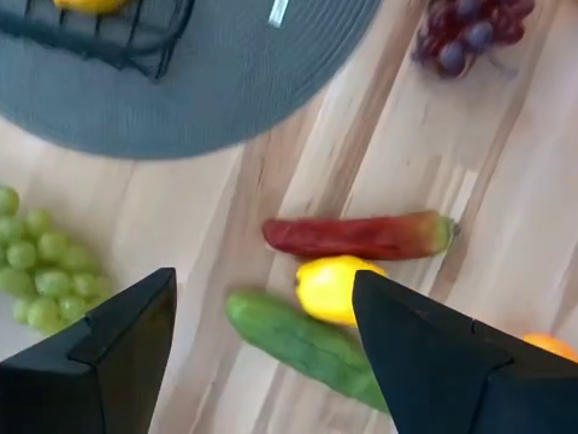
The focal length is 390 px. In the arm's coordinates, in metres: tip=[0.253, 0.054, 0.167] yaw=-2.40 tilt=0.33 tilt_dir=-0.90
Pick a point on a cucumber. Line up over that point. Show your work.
Cucumber: at (301, 347)
Going straight down, the gripper lands at: (245, 240)
Gap right in the picture ≈ 0.036 m
Gap up in the picture ≈ -0.070 m
Picture right, in the arm's axes = (cos(yaw), sin(yaw)) = (cos(-2.40), sin(-2.40)) = (-0.737, -0.675)
Picture up, in the arm's axes = (-sin(yaw), cos(yaw)) = (0.675, -0.737)
Move = gap right * picture right + gap up * picture up = 0.036 * (-0.737, -0.675) + (-0.070) * (0.675, -0.737) = (-0.074, 0.027) m
New position = tip + move = (0.253, 0.054) + (-0.074, 0.027) = (0.179, 0.081) m
Distance to move = sqrt((-0.074)^2 + 0.027^2) = 0.079 m
Lined up already (within 0.02 m)? 0.079 >= 0.02, so no
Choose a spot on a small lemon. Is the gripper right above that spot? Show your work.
Small lemon: at (332, 289)
Going straight down, the gripper lands at: (245, 240)
Gap right in the picture ≈ 0.056 m
Gap up in the picture ≈ -0.029 m
Picture right, in the arm's axes = (cos(yaw), sin(yaw)) = (cos(-2.40), sin(-2.40)) = (-0.737, -0.675)
Picture up, in the arm's axes = (-sin(yaw), cos(yaw)) = (0.675, -0.737)
Move = gap right * picture right + gap up * picture up = 0.056 * (-0.737, -0.675) + (-0.029) * (0.675, -0.737) = (-0.061, -0.016) m
New position = tip + move = (0.253, 0.054) + (-0.061, -0.016) = (0.192, 0.038) m
Distance to move = sqrt((-0.061)^2 + (-0.016)^2) = 0.063 m
Lined up (within 0.02 m)? 0.063 >= 0.02, so no
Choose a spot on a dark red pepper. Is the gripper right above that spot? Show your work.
Dark red pepper: at (361, 235)
Going straight down, the gripper lands at: (245, 240)
Gap right in the picture ≈ 0.078 m
Gap up in the picture ≈ 0.006 m
Picture right, in the arm's axes = (cos(yaw), sin(yaw)) = (cos(-2.40), sin(-2.40)) = (-0.737, -0.675)
Picture up, in the arm's axes = (-sin(yaw), cos(yaw)) = (0.675, -0.737)
Move = gap right * picture right + gap up * picture up = 0.078 * (-0.737, -0.675) + 0.006 * (0.675, -0.737) = (-0.053, -0.057) m
New position = tip + move = (0.253, 0.054) + (-0.053, -0.057) = (0.200, -0.003) m
Distance to move = sqrt((-0.053)^2 + (-0.057)^2) = 0.078 m
Lined up (within 0.02 m)? 0.078 >= 0.02, so no
